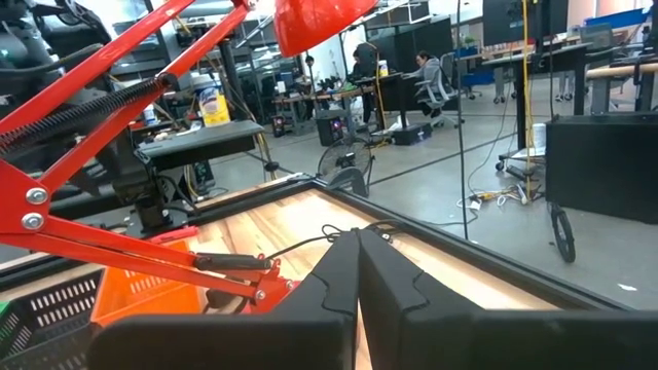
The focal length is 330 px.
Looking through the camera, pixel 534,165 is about two hundred sixty-one centimetres away.
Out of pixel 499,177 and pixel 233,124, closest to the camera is pixel 233,124.
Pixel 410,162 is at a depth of three hundred eighty-two centimetres.
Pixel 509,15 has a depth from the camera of two hundred thirty-nine centimetres.
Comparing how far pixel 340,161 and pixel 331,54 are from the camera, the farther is pixel 331,54.
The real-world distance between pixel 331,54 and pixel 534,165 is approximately three hundred sixty-six centimetres.
